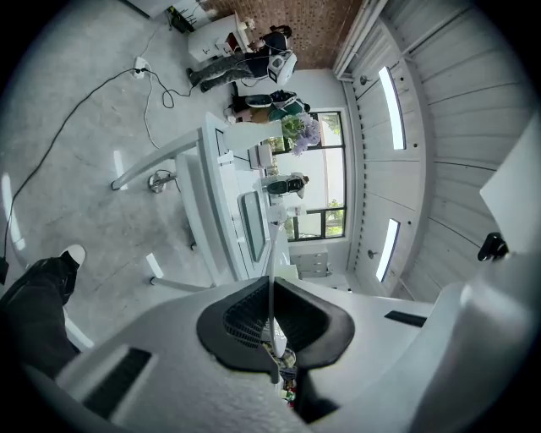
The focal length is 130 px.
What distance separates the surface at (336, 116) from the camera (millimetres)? Around 2697 millimetres.
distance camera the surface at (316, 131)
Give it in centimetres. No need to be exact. Around 34 centimetres.
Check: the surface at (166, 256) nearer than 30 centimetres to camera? Nope.
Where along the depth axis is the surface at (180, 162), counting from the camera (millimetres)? Around 433 millimetres.
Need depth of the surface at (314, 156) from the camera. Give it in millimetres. Around 3149 millimetres.
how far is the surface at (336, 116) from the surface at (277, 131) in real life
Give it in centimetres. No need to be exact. Around 371 centimetres.
